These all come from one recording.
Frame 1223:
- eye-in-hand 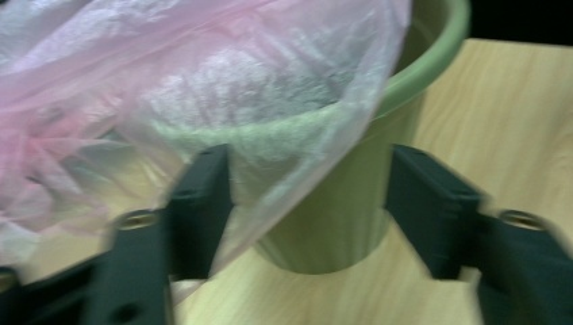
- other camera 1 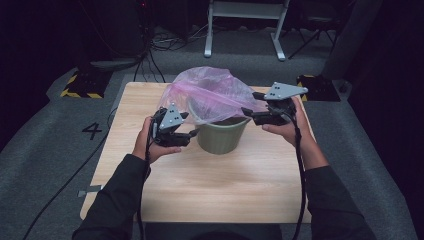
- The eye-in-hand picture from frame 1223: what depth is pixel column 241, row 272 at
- approximately 286 mm
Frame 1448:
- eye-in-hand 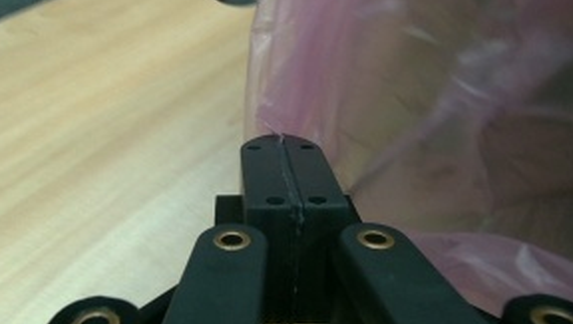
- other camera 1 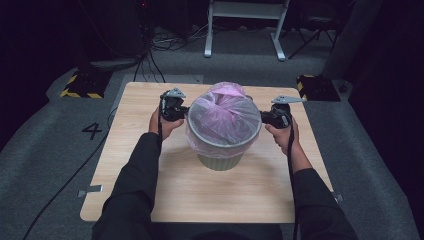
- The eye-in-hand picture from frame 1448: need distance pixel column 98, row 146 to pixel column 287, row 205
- approximately 188 mm
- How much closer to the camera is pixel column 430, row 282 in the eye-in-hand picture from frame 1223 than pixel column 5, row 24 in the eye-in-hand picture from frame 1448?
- 43 mm
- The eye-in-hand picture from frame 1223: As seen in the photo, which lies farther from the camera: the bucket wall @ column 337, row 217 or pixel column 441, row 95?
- pixel column 441, row 95
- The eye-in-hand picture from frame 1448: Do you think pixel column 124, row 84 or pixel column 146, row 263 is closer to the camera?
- pixel column 146, row 263
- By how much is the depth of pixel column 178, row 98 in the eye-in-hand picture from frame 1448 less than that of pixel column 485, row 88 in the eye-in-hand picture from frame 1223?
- 111 mm
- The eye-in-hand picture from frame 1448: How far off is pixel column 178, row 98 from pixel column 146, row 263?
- approximately 116 mm
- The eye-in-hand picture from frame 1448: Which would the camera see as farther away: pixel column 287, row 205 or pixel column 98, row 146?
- pixel column 98, row 146
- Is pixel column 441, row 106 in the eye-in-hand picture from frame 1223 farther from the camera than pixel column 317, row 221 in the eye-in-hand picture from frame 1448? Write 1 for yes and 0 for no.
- 1
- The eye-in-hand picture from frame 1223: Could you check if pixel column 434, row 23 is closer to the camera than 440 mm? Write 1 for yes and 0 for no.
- 1
